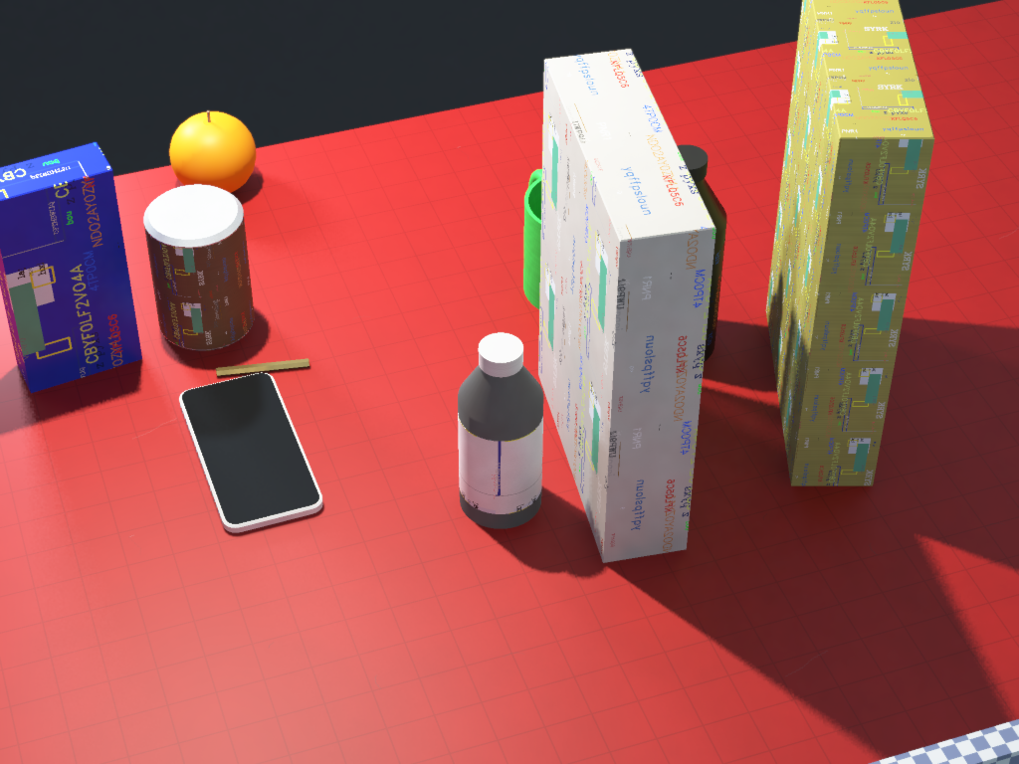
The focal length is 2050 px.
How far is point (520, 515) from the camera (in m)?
1.435
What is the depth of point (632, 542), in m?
1.407
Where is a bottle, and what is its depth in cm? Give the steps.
Pixel: (501, 437)
Edges: (458, 431), (542, 431)
Apparent span = 542 − 458 = 84 px
Real span ≈ 5.8 cm
Depth = focal length × real span ÷ apparent span = 2050 × 5.8 ÷ 84 = 141.5 cm
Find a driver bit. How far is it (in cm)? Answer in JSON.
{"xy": [263, 367], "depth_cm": 155.3}
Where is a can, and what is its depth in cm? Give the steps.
Pixel: (199, 267)
Edges: (190, 185), (208, 349)
Apparent span = √((208 − 190)² + (349 − 185)²) = 165 px
Real span ≈ 12.6 cm
Depth = focal length × real span ÷ apparent span = 2050 × 12.6 ÷ 165 = 156.5 cm
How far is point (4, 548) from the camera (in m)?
1.423
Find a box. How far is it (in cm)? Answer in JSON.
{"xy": [622, 301], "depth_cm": 125.4}
